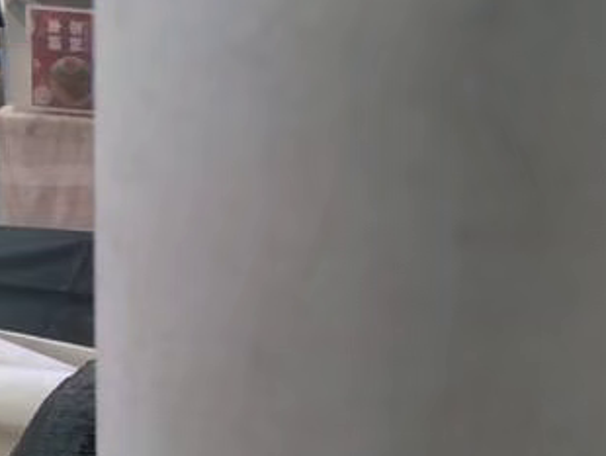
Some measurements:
Of point (509, 410) and point (18, 134), which one is farther from the camera? Answer in JSON.
Answer:
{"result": "point (18, 134)"}
How far back from the lens is point (233, 53) in inches? No need to be exact. Answer in JSON.
Answer:
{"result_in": 2}
camera to point (466, 280) distance pls
(Unit: inches) No need to be exact. Answer in JSON.
Answer:
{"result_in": 2}
Measure point (216, 171) to point (18, 134), straight line. (Unit: inches) No need to be exact. Answer in JSON.
Answer:
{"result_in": 51}
How much distance separates the camera from point (184, 318) in inches? No need to be exact. Answer in JSON.
Answer:
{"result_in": 2}
Find the distance between point (216, 171) and the camera. (Unit: inches) No need to be exact. Answer in JSON.
Answer:
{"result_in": 2}
Range to point (474, 120) in inches? No need to be exact. Answer in JSON.
Answer:
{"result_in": 2}
